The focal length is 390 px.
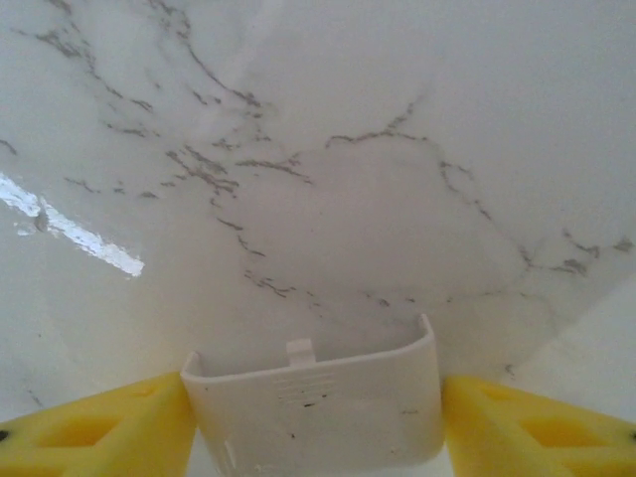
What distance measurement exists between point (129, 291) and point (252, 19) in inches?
2.40

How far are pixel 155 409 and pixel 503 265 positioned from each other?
0.075 metres

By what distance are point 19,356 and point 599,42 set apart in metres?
0.137

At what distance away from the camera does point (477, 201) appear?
0.257 ft

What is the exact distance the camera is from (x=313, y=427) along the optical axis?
0.082 m

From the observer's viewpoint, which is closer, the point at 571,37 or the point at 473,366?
the point at 571,37

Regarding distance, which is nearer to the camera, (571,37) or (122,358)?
(571,37)

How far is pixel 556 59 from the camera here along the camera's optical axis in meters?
0.070

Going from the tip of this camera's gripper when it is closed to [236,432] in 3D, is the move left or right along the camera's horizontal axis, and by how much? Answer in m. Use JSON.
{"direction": "left", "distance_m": 0.018}

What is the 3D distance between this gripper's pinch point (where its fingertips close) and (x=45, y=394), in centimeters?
6.7

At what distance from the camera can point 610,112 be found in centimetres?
7.3

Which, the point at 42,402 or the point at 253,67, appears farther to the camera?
the point at 42,402

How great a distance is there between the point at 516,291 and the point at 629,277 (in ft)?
0.079

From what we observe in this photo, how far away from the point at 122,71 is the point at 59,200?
0.097ft

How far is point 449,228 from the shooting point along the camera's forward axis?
8.0 centimetres

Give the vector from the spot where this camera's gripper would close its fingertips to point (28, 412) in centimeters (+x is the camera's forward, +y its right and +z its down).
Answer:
(0.3, -7.2, 0.6)

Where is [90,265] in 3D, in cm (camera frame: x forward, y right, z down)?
(8.4, -4.9, 0.5)

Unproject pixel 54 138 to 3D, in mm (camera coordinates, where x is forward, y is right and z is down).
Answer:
(75, -51, -20)

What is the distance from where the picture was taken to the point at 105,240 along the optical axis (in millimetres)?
82

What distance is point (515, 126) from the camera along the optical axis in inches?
2.90

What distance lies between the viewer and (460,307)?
86 millimetres

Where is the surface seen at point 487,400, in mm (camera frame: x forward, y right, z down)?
(75, 33, 31)

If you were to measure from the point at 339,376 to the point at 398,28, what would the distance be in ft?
0.217

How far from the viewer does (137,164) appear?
0.077m
